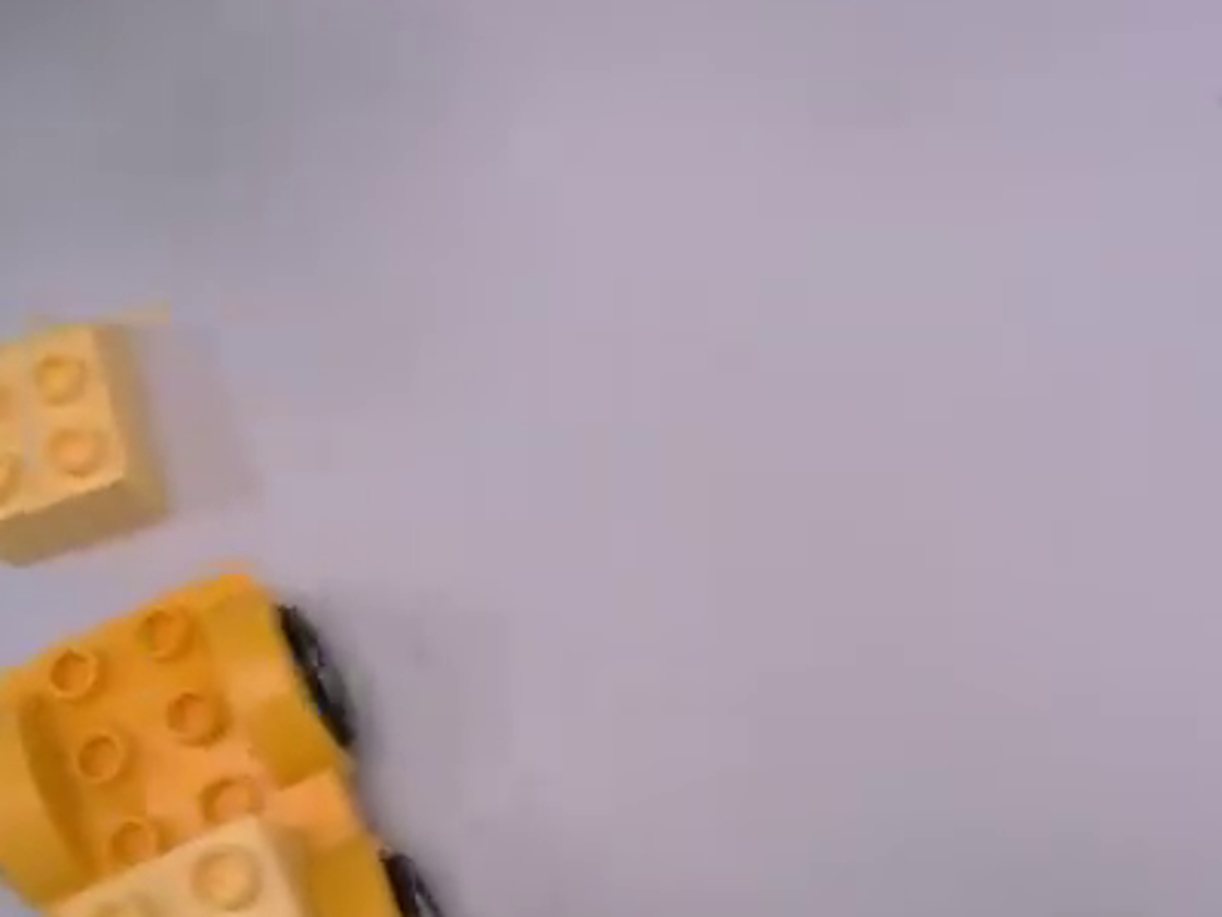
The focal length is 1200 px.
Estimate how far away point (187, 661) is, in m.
0.203
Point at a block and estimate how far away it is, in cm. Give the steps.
Position in the image: (50, 463)
Endpoints: (23, 340), (70, 549)
Size in pixels = √((70 - 23)² + (549 - 340)²) = 214 px
Actual size ≈ 4.1 cm
Distance = focal length · actual size / size in pixels = 1200 · 4.1 / 214 = 23.0 cm
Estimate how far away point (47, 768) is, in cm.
19.1
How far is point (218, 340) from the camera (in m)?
0.249
